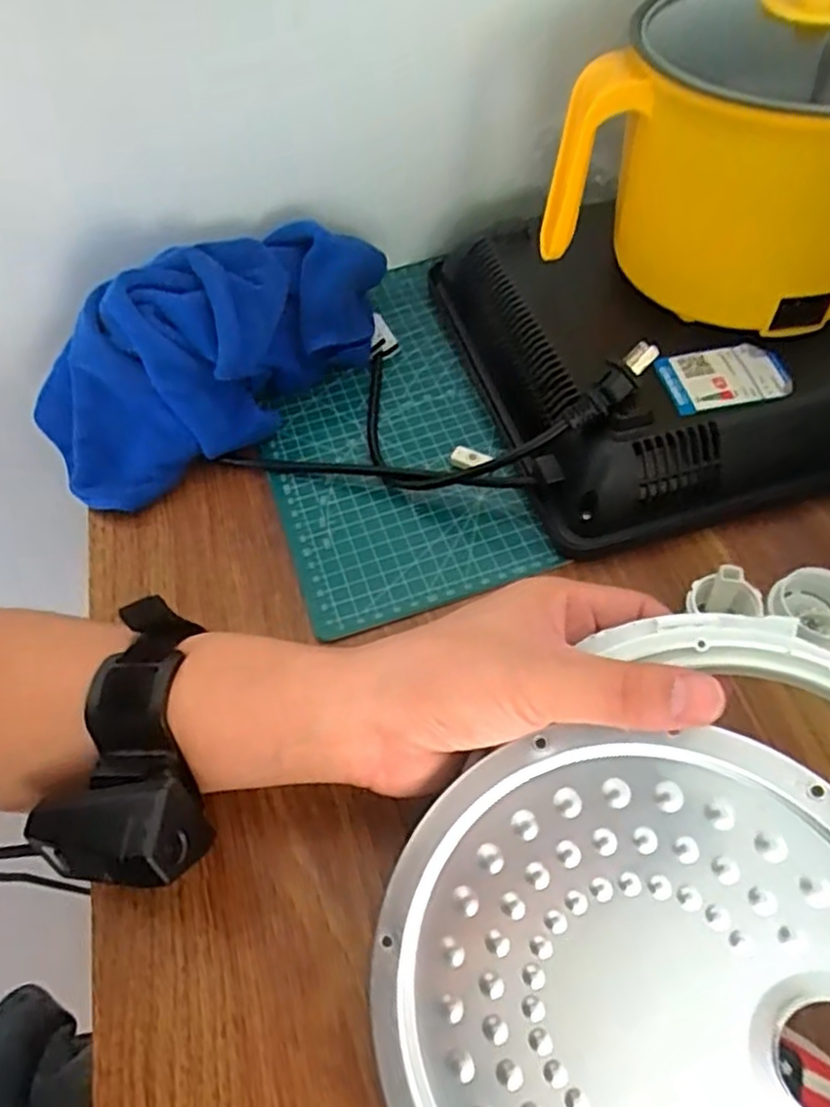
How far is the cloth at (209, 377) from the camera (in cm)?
44.7
